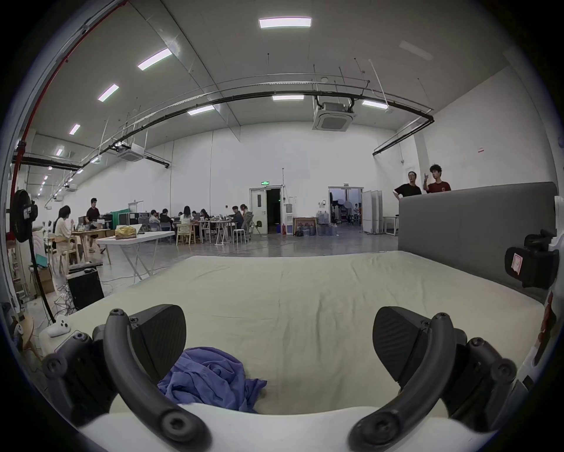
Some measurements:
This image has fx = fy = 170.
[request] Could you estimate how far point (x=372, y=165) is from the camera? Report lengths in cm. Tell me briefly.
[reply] 706 centimeters or so.
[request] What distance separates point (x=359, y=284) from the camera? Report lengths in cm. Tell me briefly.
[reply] The camera is 73 centimeters from point (x=359, y=284).
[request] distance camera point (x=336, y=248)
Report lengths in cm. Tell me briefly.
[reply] Estimated at 430 centimeters.
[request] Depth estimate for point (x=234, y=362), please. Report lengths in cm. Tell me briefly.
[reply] 28 centimeters or so.
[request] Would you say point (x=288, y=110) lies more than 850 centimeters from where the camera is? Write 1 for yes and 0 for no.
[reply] 0
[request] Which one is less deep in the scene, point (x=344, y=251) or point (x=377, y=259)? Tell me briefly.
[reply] Should be point (x=377, y=259).
